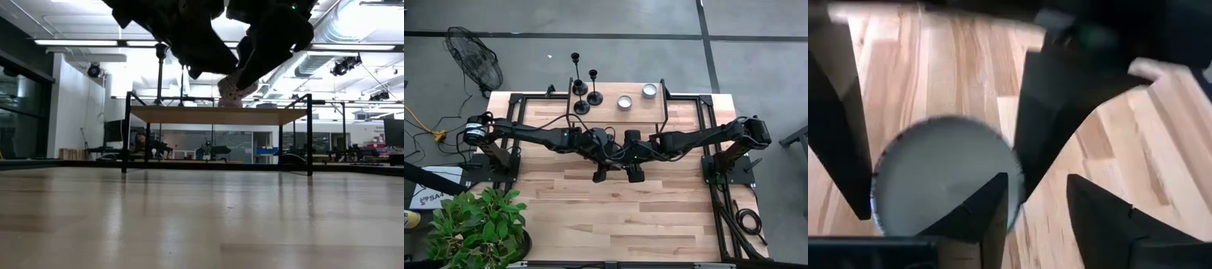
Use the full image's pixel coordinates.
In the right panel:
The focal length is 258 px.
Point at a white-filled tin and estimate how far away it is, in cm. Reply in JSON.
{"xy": [938, 171], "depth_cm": 10.0}
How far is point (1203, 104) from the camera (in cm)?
37.6
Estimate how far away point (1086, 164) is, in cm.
30.1
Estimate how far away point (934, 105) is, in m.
0.319
